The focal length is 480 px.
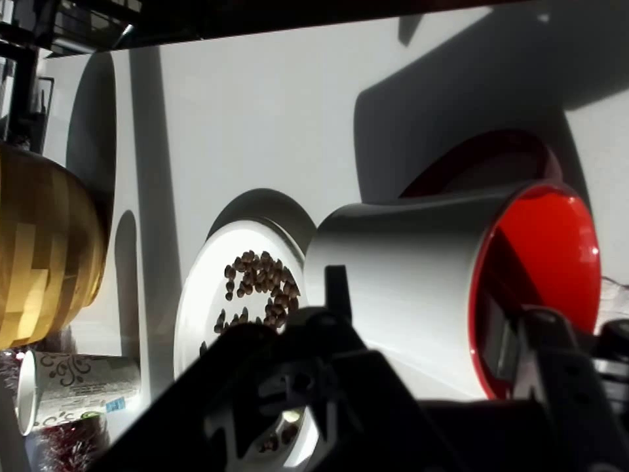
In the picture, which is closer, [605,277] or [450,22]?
[605,277]

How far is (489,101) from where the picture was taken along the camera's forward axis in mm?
257

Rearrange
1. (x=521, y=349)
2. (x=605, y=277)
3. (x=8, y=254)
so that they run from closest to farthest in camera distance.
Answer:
1. (x=521, y=349)
2. (x=605, y=277)
3. (x=8, y=254)

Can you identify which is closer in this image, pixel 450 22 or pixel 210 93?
pixel 450 22

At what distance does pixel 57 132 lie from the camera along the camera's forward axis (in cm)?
110.5

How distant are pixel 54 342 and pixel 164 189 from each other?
0.524m

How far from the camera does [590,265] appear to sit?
183 mm

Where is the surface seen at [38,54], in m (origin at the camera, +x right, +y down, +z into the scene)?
(-0.780, -0.516, 1.376)

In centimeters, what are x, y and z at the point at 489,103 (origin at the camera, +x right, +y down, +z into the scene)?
(9.3, -7.1, 25.7)

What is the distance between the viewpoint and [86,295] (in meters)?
0.721

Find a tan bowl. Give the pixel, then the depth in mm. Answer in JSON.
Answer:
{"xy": [38, 263], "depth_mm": 627}

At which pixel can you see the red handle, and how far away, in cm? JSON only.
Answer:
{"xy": [487, 164], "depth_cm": 24.4}

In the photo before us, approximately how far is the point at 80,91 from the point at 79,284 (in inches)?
18.23

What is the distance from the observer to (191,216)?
0.530 meters

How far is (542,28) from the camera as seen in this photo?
0.778 feet

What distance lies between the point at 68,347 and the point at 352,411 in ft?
3.011

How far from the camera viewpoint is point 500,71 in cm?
25.3

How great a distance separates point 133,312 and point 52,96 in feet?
2.607

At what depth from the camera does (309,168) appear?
37.2cm
